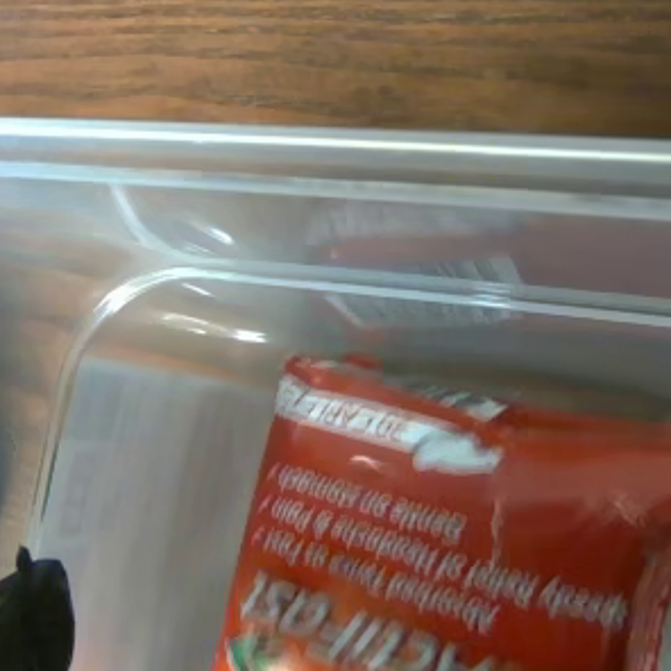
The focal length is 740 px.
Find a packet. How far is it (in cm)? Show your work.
Location: (470, 517)
Opposite edges: (241, 559), (659, 627)
Apparent size = √((659 − 241)² + (627 − 559)²) = 423 px
Real size ≈ 5.7 cm
Distance = focal length × real size / apparent size = 740 × 5.7 / 423 = 10.0 cm
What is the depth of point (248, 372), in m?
0.16
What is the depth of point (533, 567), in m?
0.09
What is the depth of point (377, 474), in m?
0.10
